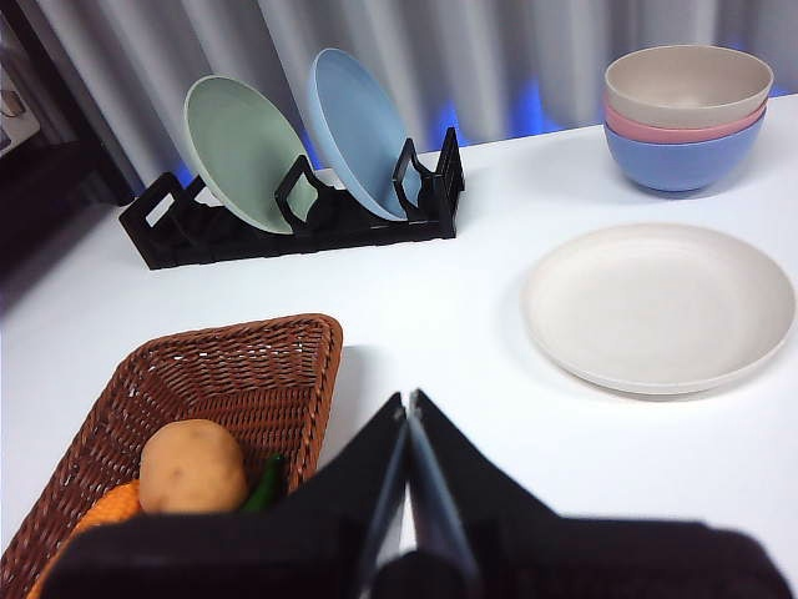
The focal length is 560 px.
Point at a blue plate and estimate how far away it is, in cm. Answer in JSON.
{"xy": [355, 121], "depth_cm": 64.2}
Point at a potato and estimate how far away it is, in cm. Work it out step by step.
Pixel: (192, 461)
Endpoints: (141, 466), (242, 466)
Size in pixels = 242 - 141 = 101 px
True size ≈ 6.4 cm
Depth = focal length × true size / size in pixels = 560 × 6.4 / 101 = 35.5 cm
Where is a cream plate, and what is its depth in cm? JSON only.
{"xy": [641, 308], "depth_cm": 46.5}
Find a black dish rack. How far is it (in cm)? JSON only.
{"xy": [192, 233], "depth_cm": 70.2}
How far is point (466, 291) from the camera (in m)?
0.546
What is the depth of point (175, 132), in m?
0.828
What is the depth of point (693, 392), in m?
0.397
